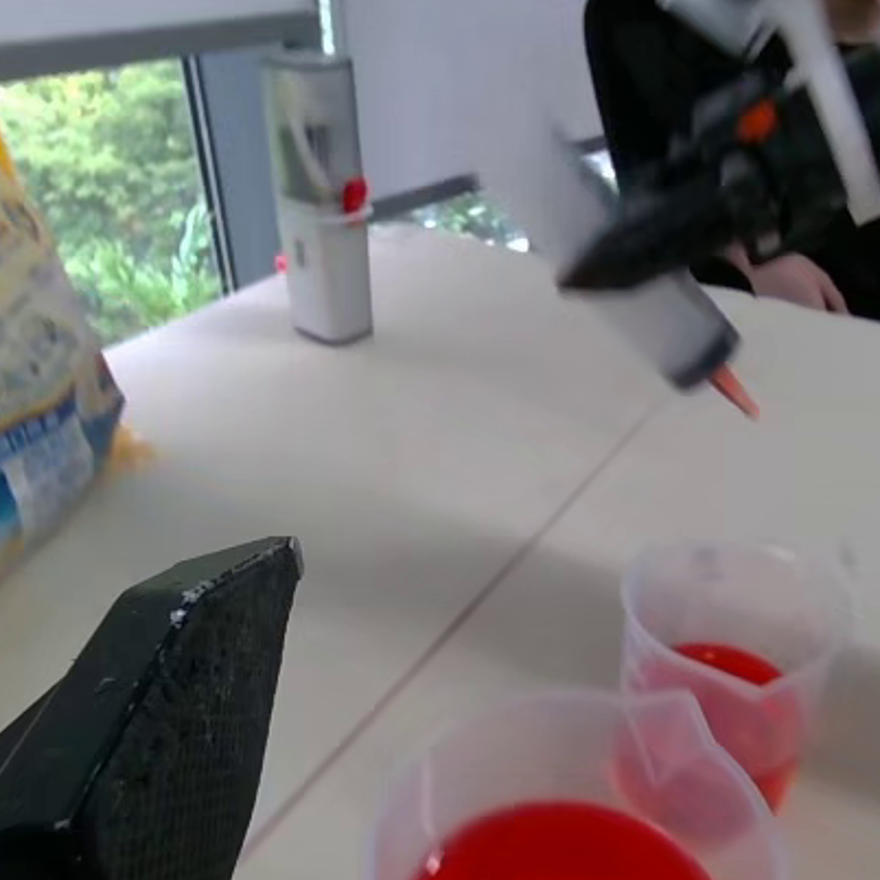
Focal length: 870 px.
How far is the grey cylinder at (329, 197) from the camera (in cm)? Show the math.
Actual size ≈ 6.1 cm
Opposite edges: (279, 203), (368, 193)
Apparent size = √((368 - 279)² + (203 - 193)²) = 90 px
Depth = focal length × actual size / apparent size = 870 × 6.1 / 90 = 59.0 cm
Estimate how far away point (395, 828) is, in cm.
22.2
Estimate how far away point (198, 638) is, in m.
0.073
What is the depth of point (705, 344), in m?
0.330
